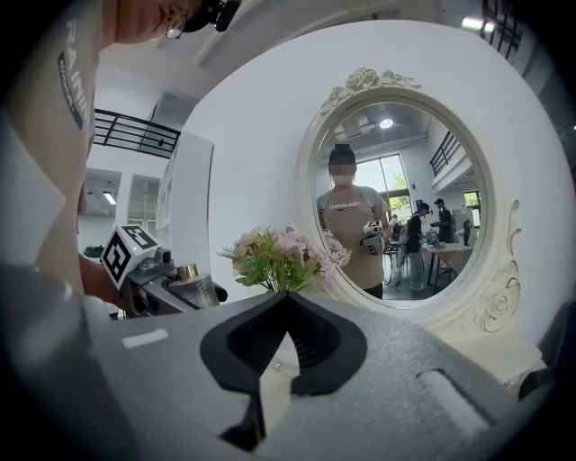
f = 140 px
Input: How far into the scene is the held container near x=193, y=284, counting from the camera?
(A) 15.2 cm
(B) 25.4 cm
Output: (A) 15.2 cm
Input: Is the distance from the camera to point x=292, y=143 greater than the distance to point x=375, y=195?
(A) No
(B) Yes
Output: (B) Yes
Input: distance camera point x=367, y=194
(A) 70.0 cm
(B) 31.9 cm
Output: (B) 31.9 cm
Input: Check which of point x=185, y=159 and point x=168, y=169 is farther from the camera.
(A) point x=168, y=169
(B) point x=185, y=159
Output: (A) point x=168, y=169
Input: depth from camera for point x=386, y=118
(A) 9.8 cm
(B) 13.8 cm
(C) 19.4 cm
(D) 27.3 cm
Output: (D) 27.3 cm
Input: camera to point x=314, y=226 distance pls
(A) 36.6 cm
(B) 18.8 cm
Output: (A) 36.6 cm
